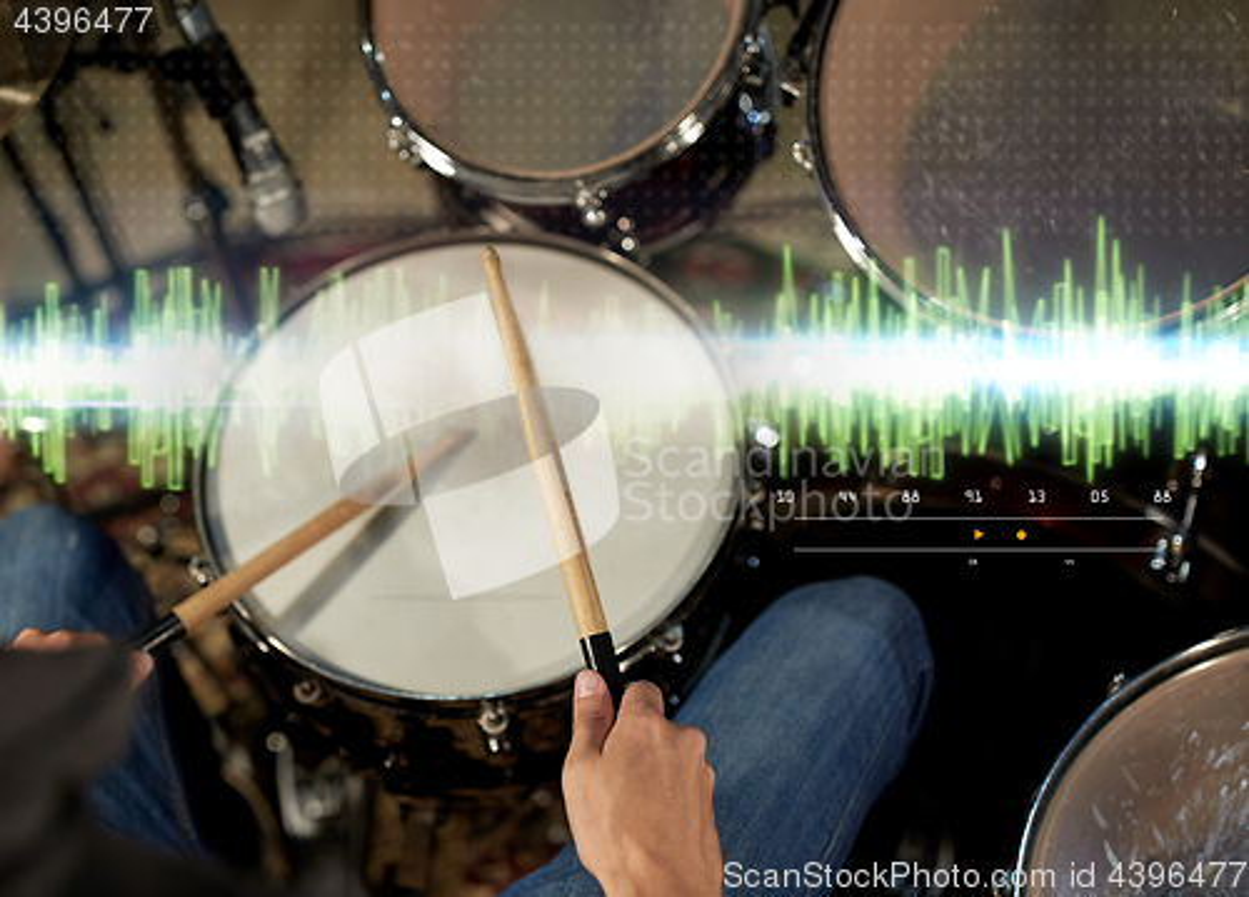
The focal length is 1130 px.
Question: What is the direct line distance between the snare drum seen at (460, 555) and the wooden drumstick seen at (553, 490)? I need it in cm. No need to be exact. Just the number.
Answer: 15

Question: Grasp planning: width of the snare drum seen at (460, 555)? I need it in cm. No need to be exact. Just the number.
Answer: 37

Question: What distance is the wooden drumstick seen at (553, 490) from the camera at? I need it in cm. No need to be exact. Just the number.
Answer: 64

